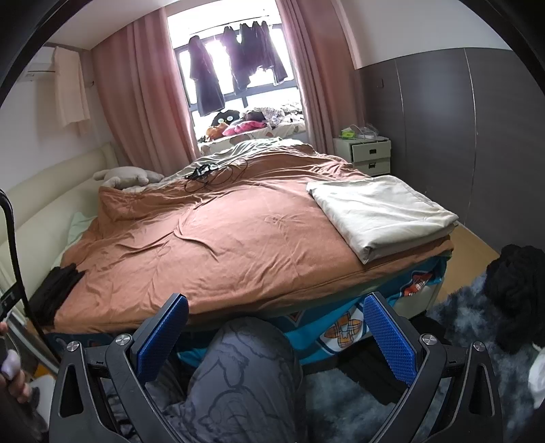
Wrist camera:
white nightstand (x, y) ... (371, 155)
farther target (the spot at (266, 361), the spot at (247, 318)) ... the spot at (247, 318)
